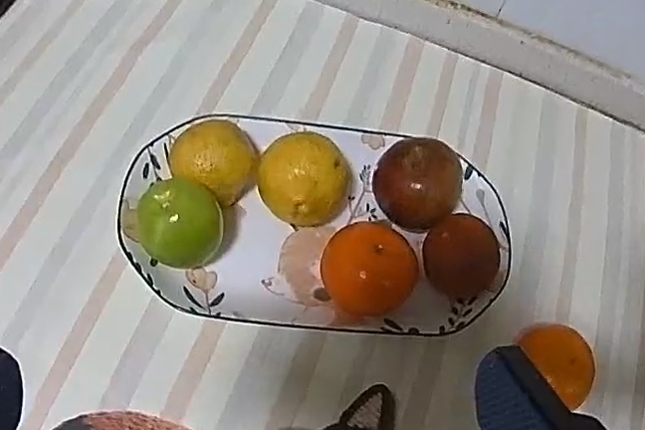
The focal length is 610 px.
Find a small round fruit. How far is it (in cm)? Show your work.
Location: (420, 169)
Edges: (417, 137), (417, 230)
Apparent span = 230 − 137 = 93 px
Actual span ≈ 6.3 cm
Depth = focal length × actual span / apparent span = 610 × 6.3 / 93 = 41.3 cm
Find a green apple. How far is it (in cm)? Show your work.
Location: (177, 214)
Edges: (179, 179), (179, 267)
Apparent span = 267 − 179 = 88 px
Actual span ≈ 5.4 cm
Depth = focal length × actual span / apparent span = 610 × 5.4 / 88 = 37.4 cm
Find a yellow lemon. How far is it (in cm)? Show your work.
Location: (304, 178)
Edges: (304, 131), (304, 226)
Apparent span = 226 − 131 = 95 px
Actual span ≈ 6.2 cm
Depth = focal length × actual span / apparent span = 610 × 6.2 / 95 = 39.8 cm
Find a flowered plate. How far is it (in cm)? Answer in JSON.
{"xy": [260, 277], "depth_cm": 41.0}
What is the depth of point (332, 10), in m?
0.56
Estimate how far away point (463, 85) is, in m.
0.53
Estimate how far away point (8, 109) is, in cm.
48.1
